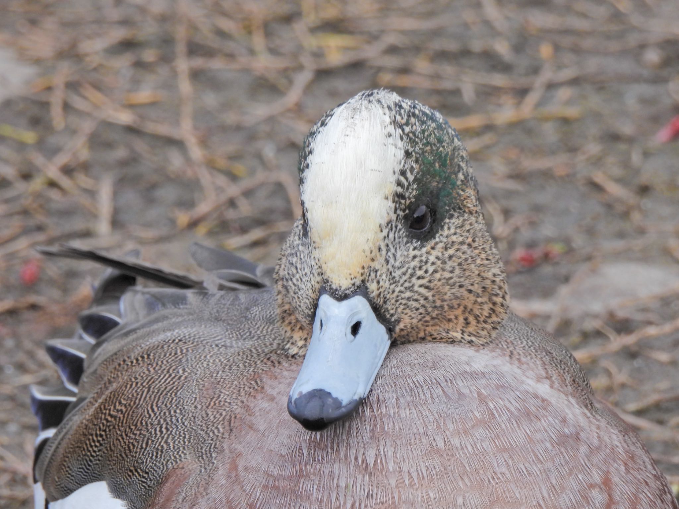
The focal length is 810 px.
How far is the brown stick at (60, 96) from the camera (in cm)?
407.4
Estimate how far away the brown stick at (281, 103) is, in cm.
411.7
